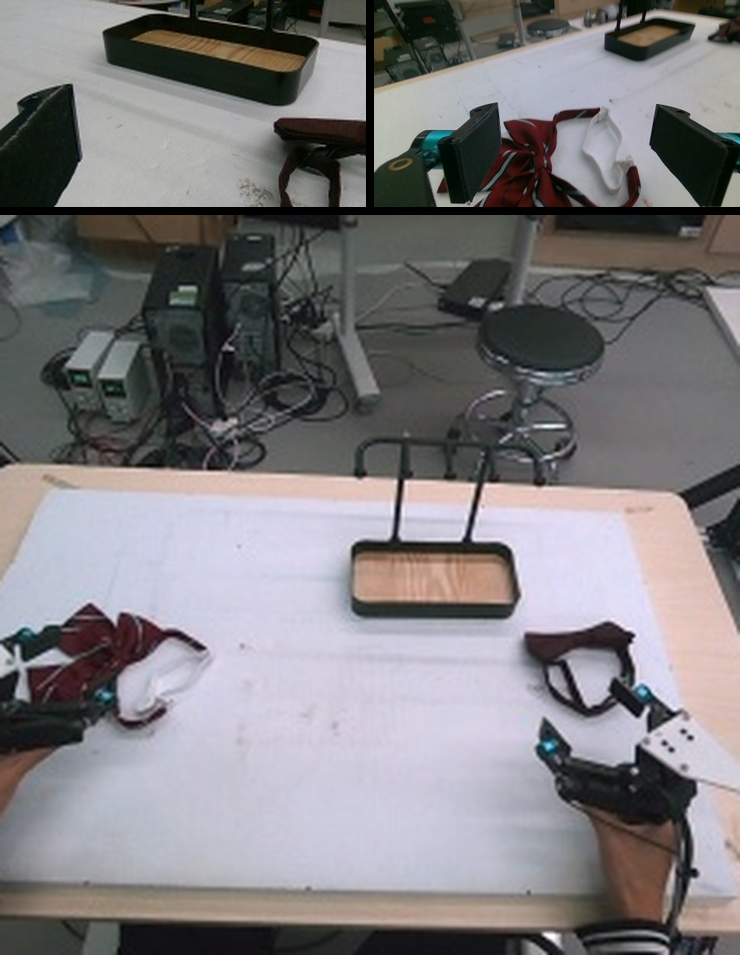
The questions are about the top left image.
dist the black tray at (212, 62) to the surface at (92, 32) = 22.1cm.
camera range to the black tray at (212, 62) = 27.8cm.
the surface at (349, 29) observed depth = 255.2cm.
